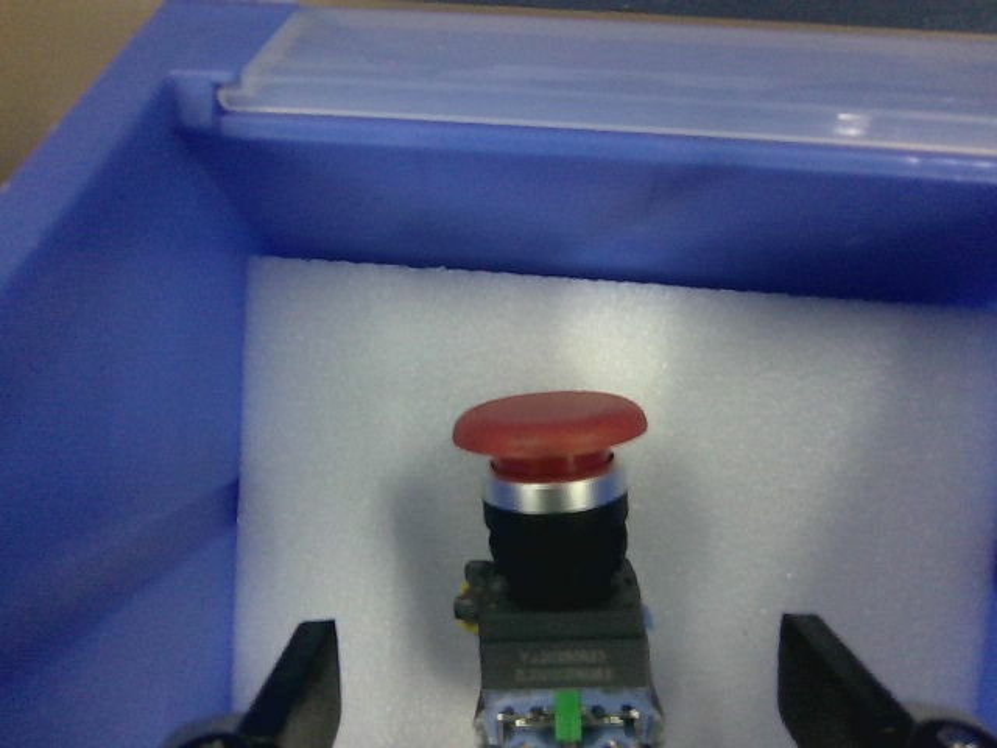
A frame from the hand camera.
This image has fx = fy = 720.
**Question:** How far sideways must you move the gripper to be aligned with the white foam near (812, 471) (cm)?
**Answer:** For the white foam near (812, 471): 6.0 cm to the right.

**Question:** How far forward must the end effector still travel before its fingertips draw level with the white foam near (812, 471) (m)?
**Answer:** 0.011 m forward.

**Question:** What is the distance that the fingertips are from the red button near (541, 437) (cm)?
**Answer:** Distance is 5.1 cm.

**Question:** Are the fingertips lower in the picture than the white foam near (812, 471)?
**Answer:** Yes.

